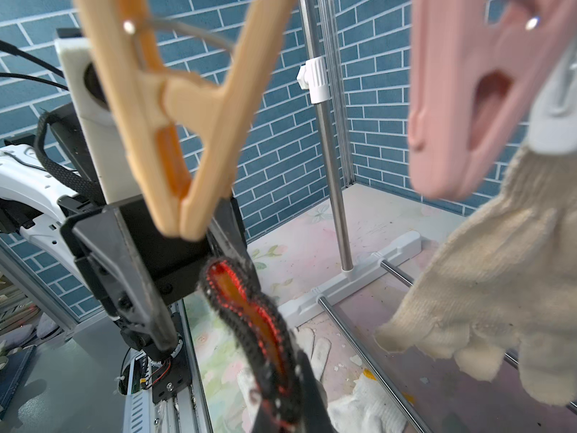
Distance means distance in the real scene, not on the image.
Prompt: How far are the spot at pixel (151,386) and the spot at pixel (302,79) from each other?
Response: I get 57.2 cm.

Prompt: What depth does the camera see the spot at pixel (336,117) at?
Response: Close to 89.2 cm.

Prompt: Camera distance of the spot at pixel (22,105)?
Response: Close to 51.0 cm.

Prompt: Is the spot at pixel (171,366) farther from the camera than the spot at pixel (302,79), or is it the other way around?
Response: The farther one is the spot at pixel (171,366).

